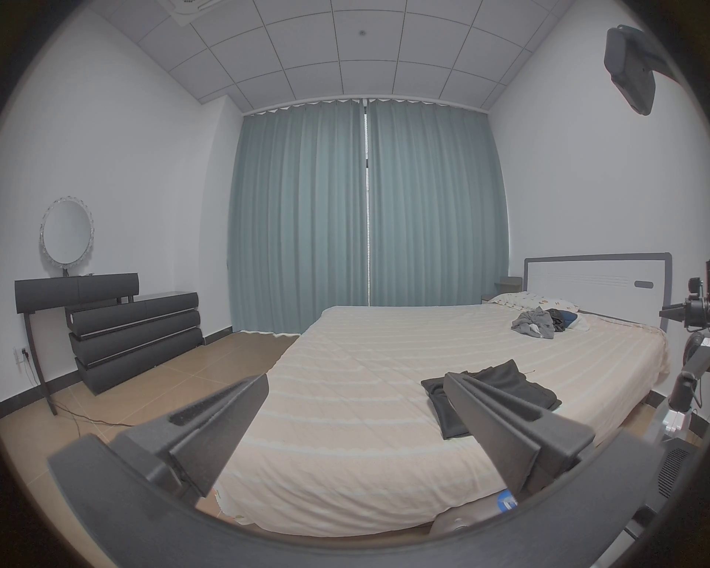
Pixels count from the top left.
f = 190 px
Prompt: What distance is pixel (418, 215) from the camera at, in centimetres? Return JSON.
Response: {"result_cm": 188.9}

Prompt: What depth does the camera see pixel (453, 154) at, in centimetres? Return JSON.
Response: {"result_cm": 181.3}

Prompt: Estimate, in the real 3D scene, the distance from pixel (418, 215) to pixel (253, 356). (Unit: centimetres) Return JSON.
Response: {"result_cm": 208.3}

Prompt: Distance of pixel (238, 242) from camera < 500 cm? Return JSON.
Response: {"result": true}

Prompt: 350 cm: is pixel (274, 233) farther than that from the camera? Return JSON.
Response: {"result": false}

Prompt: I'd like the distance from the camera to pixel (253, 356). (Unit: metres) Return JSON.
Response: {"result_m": 1.485}

